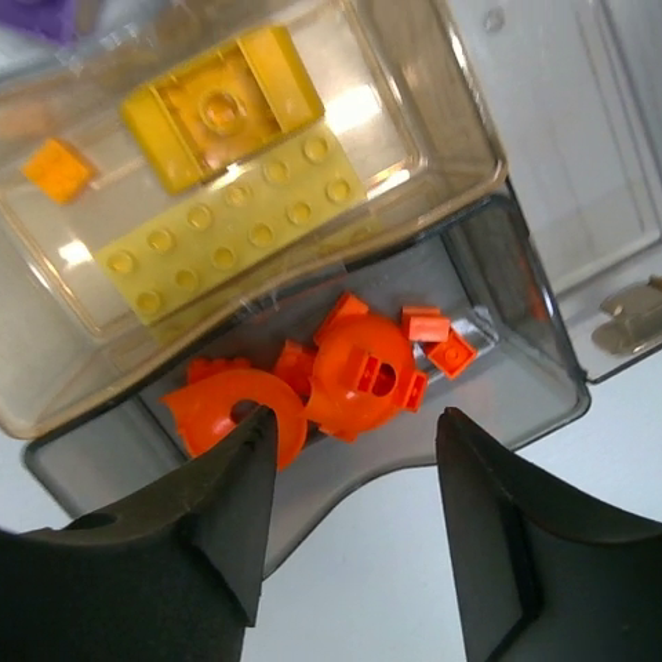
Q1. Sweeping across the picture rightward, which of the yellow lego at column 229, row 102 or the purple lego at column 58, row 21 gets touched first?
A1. the purple lego

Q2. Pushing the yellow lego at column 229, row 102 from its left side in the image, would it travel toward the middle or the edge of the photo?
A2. the middle

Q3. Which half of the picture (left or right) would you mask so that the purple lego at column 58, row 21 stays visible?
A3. right

